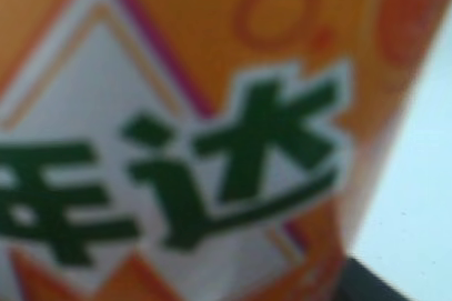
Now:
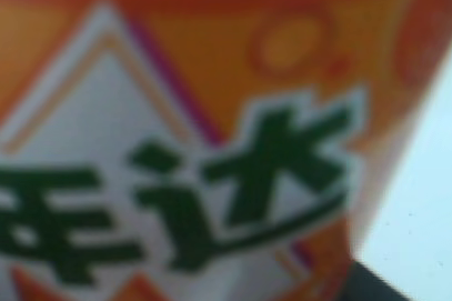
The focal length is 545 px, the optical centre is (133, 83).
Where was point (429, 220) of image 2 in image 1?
[423, 219]
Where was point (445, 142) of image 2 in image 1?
[439, 143]
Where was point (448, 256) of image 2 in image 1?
[441, 254]
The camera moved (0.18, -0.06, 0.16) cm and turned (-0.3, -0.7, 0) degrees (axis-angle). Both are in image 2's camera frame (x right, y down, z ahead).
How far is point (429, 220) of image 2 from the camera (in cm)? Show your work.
Same point in image 1: (423, 219)
Lens distortion: small
With the camera's turn undone = (423, 219) rotated by (0.3, 0.7, 0) degrees = (431, 217)
Disparity in y = 217 − 220 = -3 px, too small to triangulate
Estimated depth ≈ 19.8 cm
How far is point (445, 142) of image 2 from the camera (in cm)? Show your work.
Same point in image 1: (439, 143)
Lens distortion: small
With the camera's turn undone = (439, 143) rotated by (0.3, 0.7, 0) degrees = (448, 141)
Disparity in x = 448 − 445 = 3 px, too small to triangulate
Estimated depth ≈ 22.5 cm
